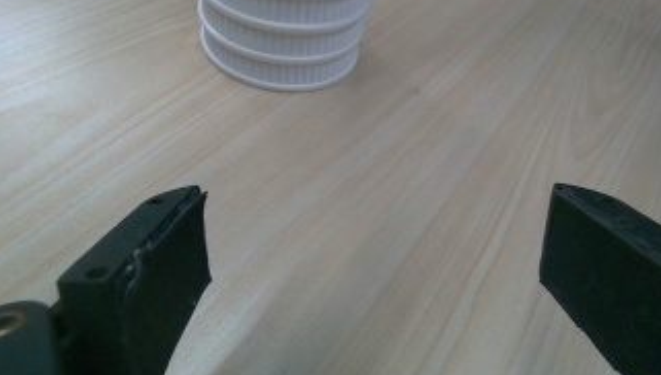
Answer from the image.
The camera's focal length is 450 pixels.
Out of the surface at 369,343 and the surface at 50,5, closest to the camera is the surface at 369,343.
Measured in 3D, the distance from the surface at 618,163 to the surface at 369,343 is 157 mm.
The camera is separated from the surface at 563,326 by 148 mm.
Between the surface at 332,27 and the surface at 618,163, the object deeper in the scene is the surface at 618,163.
